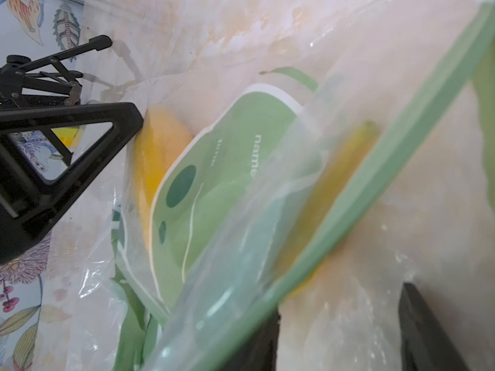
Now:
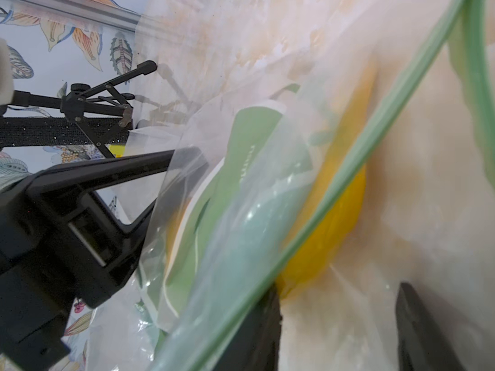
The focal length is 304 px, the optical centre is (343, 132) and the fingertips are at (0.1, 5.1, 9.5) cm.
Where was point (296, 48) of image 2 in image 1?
[277, 25]
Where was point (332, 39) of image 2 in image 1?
[317, 18]
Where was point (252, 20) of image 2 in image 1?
out of view
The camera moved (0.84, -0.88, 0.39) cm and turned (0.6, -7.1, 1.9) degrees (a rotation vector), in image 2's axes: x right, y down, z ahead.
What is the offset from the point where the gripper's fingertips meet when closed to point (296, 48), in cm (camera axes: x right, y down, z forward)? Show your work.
Match in image 1: (277, 25)
Lens distortion: small, but non-square pixels can throw off triangulation
Depth by eye ≈ 16.4 cm
Right of the camera ≈ -2.5 cm
Down from the camera ≈ -4.2 cm
Offset = (right, down, depth) − fingertips = (-2.5, -4.2, 16.4) − (0.1, 5.1, 9.5) = (-2.6, -9.3, 6.9) cm
Would the fingertips close on that exact spot? no
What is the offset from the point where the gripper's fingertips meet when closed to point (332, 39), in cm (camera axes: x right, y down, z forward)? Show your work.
Match in image 1: (317, 18)
Lens distortion: small, but non-square pixels can throw off triangulation
Depth by eye ≈ 14.2 cm
Right of the camera ≈ -0.5 cm
Down from the camera ≈ -4.0 cm
Offset = (right, down, depth) − fingertips = (-0.5, -4.0, 14.2) − (0.1, 5.1, 9.5) = (-0.6, -9.1, 4.7) cm
Would the fingertips close on that exact spot? no
